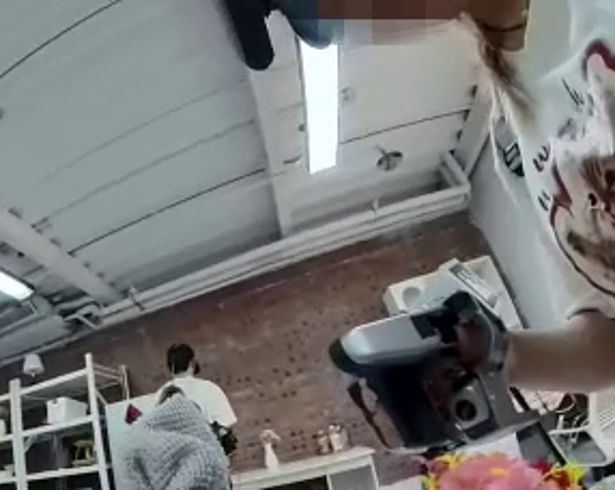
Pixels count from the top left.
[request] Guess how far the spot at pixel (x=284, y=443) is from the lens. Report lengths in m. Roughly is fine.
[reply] 2.55
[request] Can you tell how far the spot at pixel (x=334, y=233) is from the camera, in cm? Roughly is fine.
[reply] 323
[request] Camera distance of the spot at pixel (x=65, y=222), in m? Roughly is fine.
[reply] 2.18
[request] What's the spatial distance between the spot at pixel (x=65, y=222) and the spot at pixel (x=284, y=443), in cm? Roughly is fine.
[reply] 271
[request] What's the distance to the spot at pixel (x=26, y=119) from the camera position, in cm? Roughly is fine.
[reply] 147
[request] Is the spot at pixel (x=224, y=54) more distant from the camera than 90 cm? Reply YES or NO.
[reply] YES
